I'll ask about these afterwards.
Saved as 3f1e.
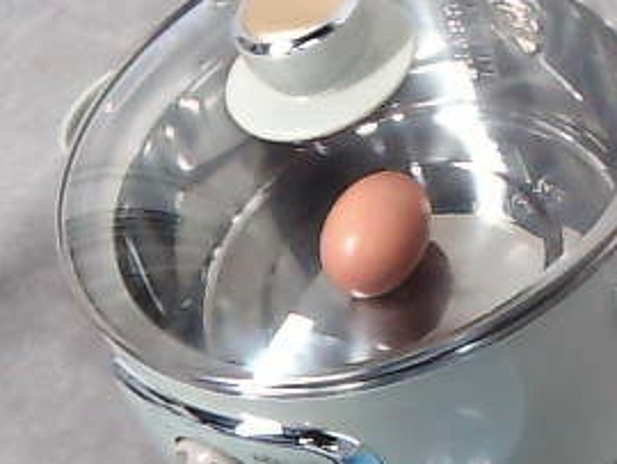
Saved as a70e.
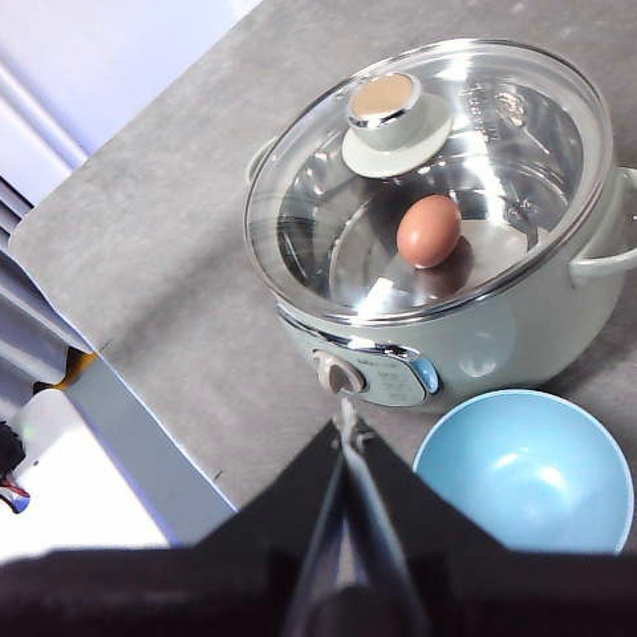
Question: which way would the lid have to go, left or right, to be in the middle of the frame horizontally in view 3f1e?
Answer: Left.

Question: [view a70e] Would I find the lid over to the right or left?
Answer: Right.

